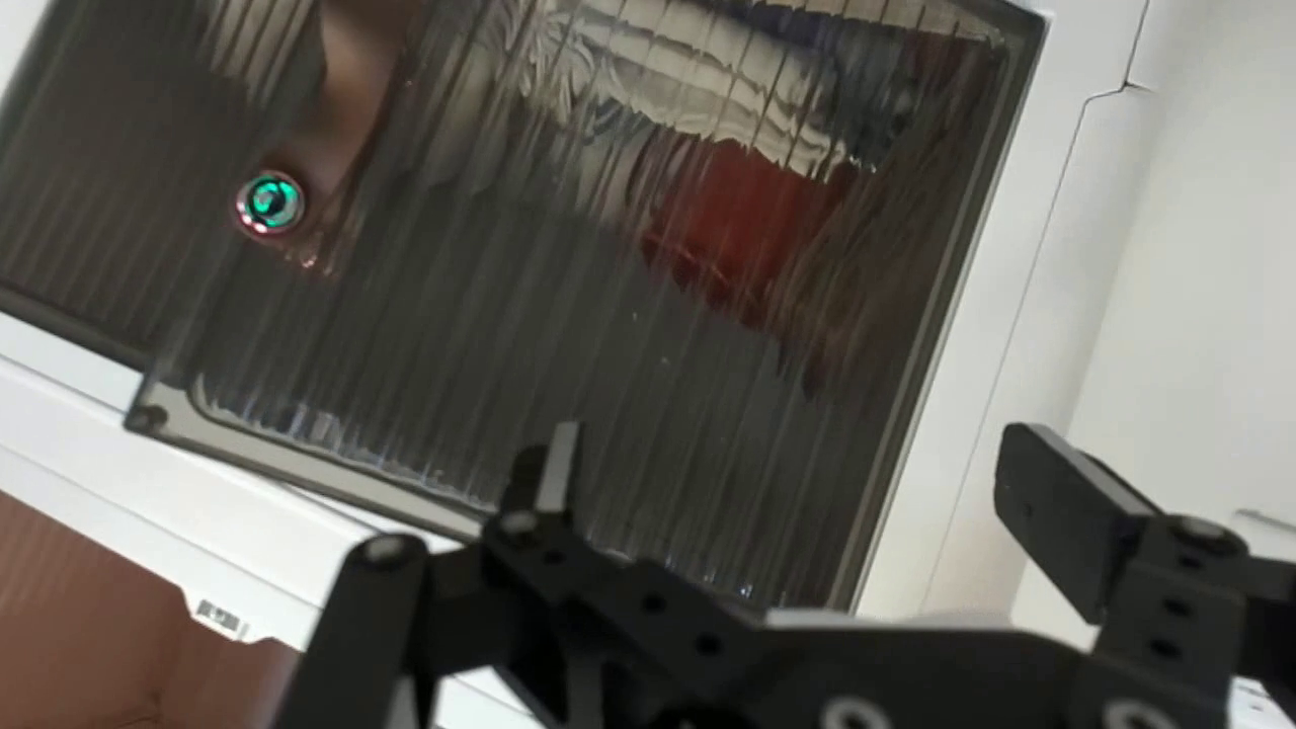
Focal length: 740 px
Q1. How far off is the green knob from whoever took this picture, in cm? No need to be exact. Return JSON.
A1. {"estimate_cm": 28}

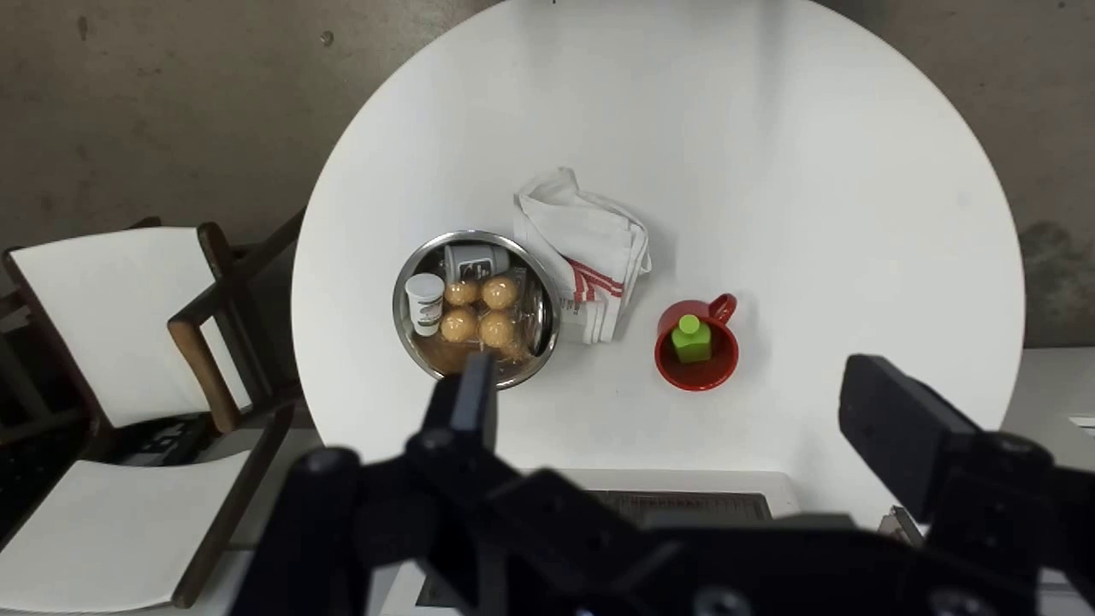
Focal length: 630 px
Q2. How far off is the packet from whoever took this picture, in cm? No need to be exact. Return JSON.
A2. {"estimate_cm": 74}

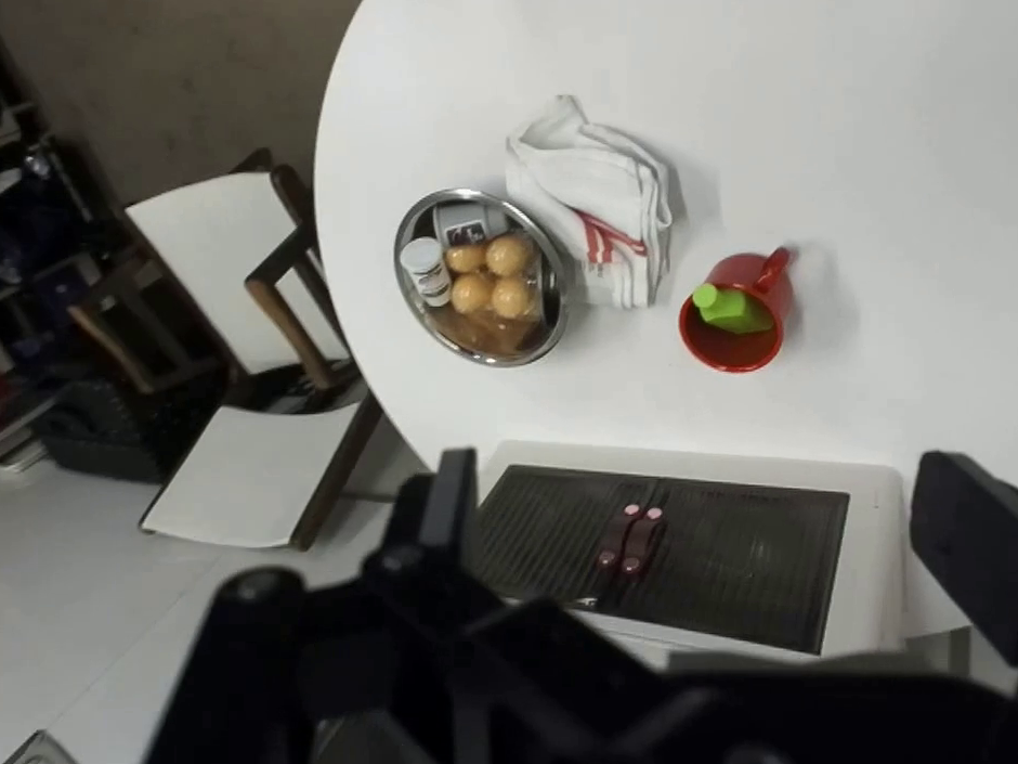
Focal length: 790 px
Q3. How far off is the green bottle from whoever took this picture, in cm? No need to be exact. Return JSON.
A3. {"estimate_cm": 71}

